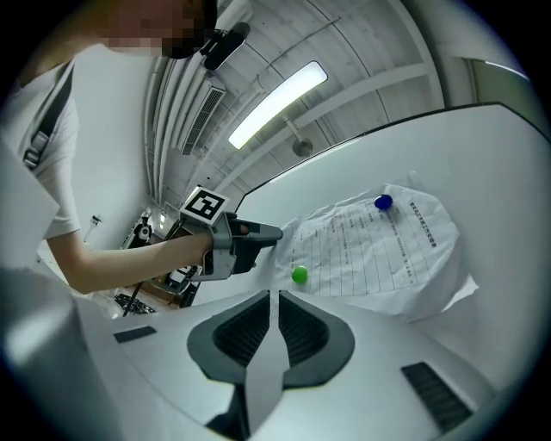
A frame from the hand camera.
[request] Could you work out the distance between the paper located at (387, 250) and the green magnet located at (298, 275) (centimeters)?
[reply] 14.0
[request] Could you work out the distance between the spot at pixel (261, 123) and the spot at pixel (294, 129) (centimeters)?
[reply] 33.5
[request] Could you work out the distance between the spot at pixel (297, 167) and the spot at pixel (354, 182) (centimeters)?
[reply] 28.2
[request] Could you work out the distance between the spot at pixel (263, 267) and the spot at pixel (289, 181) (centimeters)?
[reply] 31.7
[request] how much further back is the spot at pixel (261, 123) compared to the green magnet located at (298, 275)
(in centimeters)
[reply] 90.0
